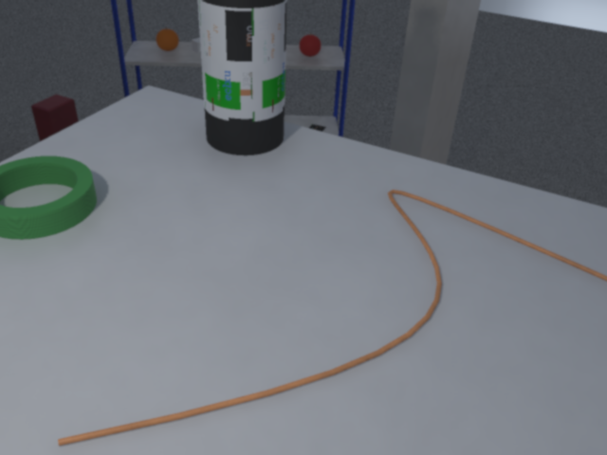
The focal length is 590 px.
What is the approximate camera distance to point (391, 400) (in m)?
0.386

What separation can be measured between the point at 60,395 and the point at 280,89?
37.3 centimetres

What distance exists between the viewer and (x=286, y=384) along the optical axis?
388mm

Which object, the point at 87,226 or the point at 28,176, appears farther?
the point at 28,176

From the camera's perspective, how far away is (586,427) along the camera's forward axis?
376 millimetres

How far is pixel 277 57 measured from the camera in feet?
1.944

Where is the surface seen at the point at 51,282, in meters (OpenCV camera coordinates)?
(-0.198, 0.043, 0.463)

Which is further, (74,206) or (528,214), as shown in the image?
(528,214)

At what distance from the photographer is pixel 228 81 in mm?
590

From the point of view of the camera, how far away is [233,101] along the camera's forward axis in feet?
1.974

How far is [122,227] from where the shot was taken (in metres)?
0.524

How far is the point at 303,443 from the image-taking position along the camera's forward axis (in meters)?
0.357

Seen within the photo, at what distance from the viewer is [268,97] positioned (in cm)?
60.9

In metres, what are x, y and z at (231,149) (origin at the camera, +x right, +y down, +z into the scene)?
(-0.077, -0.084, 0.634)

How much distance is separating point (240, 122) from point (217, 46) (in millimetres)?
80

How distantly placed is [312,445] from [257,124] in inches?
14.15

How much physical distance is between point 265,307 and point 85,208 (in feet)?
0.655

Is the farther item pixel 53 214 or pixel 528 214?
pixel 528 214

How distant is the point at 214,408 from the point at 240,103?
0.333 m

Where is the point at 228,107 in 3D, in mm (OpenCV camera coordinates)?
(-77, -123, 607)

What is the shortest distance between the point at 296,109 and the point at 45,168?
2349mm
